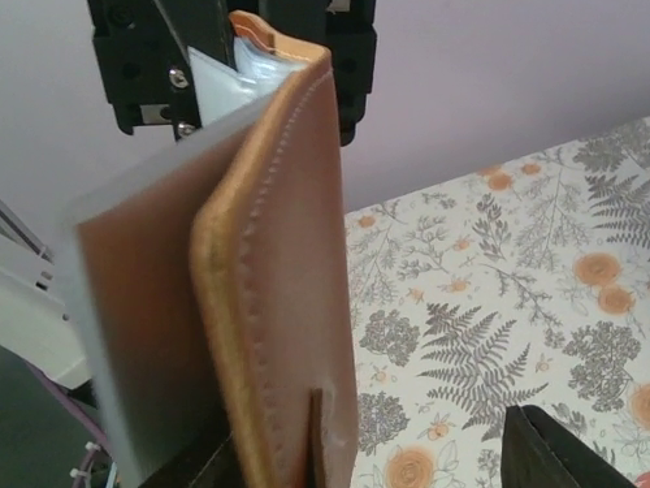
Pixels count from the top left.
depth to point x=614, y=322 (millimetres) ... 453
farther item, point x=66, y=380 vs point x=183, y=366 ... point x=66, y=380
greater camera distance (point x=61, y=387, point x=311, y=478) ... point x=61, y=387
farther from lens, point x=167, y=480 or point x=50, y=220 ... point x=50, y=220
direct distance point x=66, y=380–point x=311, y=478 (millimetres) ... 390
